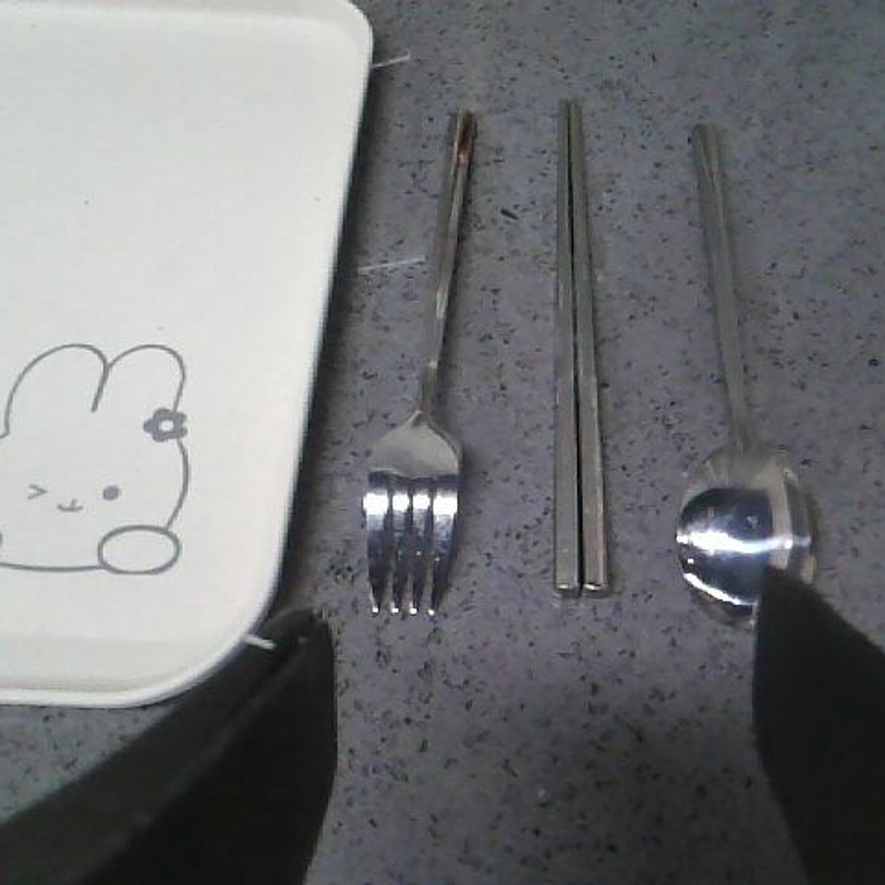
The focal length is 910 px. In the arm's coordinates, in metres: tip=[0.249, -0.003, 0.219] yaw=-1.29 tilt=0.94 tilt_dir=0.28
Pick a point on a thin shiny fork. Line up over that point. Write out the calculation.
Thin shiny fork: pixel (410, 506)
Spot straight below the gripper: (555, 824)
Gap right in the image ≈ -0.036 m
Gap up in the image ≈ 0.077 m
Image right, in the arm's axes = (cos(yaw), sin(yaw)) = (cos(-1.29), sin(-1.29)) = (0.277, -0.961)
Image up, in the arm's axes = (-sin(yaw), cos(yaw)) = (0.961, 0.277)
Move = gap right × image right + gap up × image up = -0.036 × (0.277, -0.961) + 0.077 × (0.961, 0.277) = (0.064, 0.056) m
New position = tip + move = (0.249, -0.003) + (0.064, 0.056) = (0.313, 0.053) m
Length of the move = √(0.064² + 0.056²) = 0.085 m
Lined up before the move (within 0.02 m)? 0.085 ≥ 0.02, so no
